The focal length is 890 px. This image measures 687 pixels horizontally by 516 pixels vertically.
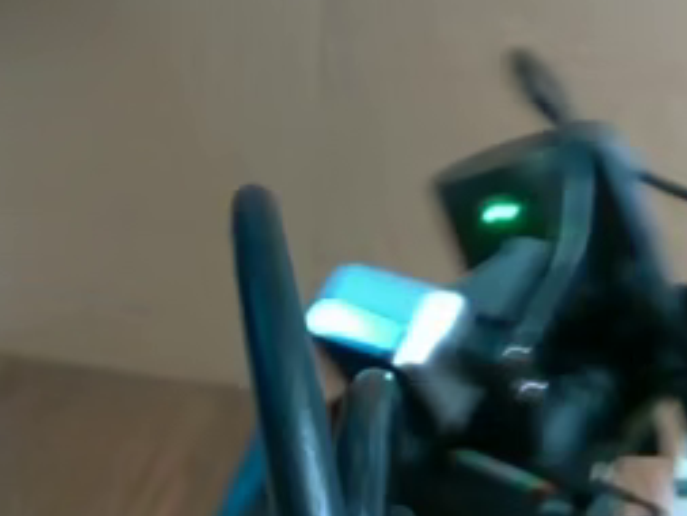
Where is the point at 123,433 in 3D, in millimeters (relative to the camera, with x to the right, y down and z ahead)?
(-228, 181, 912)

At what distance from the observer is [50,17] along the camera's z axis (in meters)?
0.923

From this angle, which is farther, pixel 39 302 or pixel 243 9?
pixel 39 302

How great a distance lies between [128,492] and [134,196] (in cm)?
32.5

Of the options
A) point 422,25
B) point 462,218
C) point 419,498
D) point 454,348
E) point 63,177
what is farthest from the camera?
point 63,177

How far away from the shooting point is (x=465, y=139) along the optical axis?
2.934ft

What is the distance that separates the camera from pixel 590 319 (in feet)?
1.031

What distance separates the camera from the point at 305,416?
80 millimetres

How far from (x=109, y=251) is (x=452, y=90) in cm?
42.0

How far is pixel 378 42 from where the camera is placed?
2.881 feet

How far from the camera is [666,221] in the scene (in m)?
0.886

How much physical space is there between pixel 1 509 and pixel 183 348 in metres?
0.291

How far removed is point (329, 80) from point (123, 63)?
0.222 meters

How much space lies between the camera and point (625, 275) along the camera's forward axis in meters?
0.308

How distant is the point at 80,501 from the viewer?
0.798m

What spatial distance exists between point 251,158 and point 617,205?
0.665 meters

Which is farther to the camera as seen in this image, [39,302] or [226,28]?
[39,302]

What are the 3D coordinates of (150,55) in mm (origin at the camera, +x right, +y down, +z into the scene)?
(-202, -212, 918)

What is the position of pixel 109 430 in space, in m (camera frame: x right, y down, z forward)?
(-0.243, 0.179, 0.916)

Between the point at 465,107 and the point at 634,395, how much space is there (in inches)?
23.77

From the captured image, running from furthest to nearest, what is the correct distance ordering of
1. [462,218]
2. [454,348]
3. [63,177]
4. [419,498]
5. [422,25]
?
[63,177], [422,25], [462,218], [419,498], [454,348]

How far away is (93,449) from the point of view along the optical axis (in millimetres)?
881
